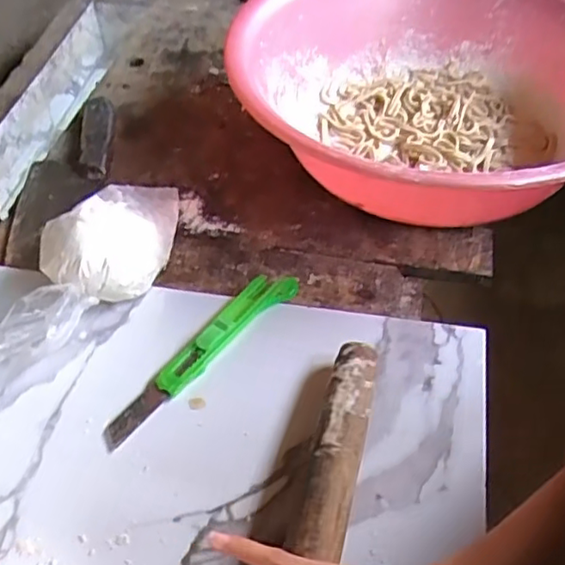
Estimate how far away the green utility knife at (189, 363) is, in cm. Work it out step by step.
Edges: (103, 433), (289, 276)
True span across the line of sight ≈ 19.3 cm
Apparent span = √((289 - 103)² + (433 - 276)²) = 243 px
Focal length ≈ 630 px
Distance from the camera = focal length · true span / apparent span = 630 · 19.3 / 243 = 50.0 cm
